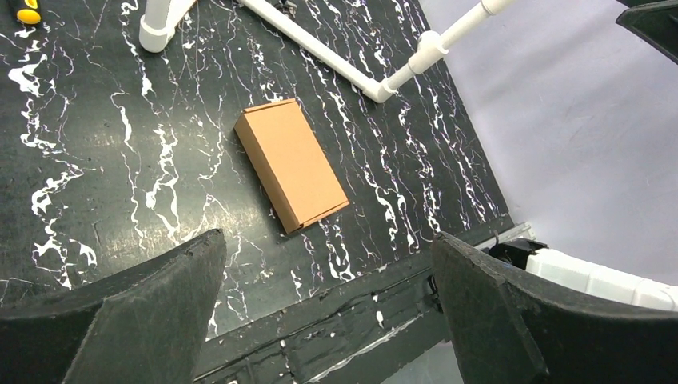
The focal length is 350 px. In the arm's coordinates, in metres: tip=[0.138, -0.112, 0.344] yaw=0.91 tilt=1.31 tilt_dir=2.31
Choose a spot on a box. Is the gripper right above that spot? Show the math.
Box: pixel (285, 155)
Going straight down, the gripper lands at: (183, 298)
Gap right in the picture ~ 0.098 m
Gap up in the picture ~ 0.195 m
Picture right, in the arm's axes = (cos(yaw), sin(yaw)) = (cos(0.91), sin(0.91)) = (0.614, 0.790)
Picture up, in the arm's axes = (-sin(yaw), cos(yaw)) = (-0.790, 0.614)
Move = gap right * picture right + gap up * picture up = 0.098 * (0.614, 0.790) + 0.195 * (-0.790, 0.614) = (-0.094, 0.197) m
Goal = tip + move = (0.138, -0.112) + (-0.094, 0.197) = (0.044, 0.085) m
Distance to move = sqrt((-0.094)**2 + 0.197**2) = 0.218 m
Lined up (within 0.02 m)? 0.218 >= 0.02, so no
